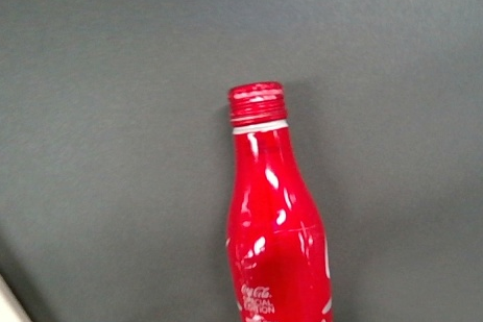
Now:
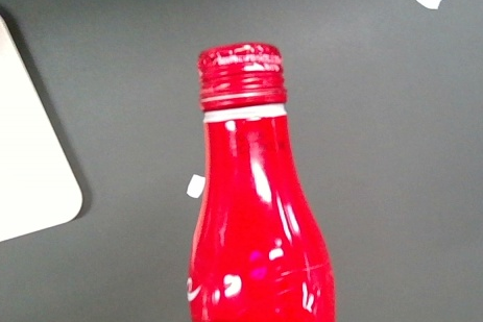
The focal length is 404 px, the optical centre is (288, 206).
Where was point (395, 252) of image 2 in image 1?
out of view
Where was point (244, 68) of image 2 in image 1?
moved
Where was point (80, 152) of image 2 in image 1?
[24, 255]
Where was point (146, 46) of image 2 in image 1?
[127, 0]
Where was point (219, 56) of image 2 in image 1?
moved
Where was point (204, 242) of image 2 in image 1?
moved
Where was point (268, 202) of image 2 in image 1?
moved
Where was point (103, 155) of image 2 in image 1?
[71, 255]
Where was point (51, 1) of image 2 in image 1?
out of view
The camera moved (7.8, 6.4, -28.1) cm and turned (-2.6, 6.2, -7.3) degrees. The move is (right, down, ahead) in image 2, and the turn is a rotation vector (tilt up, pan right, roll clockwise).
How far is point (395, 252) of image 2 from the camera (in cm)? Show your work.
In image 1: out of view, so can't triangulate
Estimated depth ~ 59.0 cm
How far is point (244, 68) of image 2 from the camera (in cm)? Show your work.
In image 1: it moved, so can't triangulate
Estimated depth ~ 11.9 cm
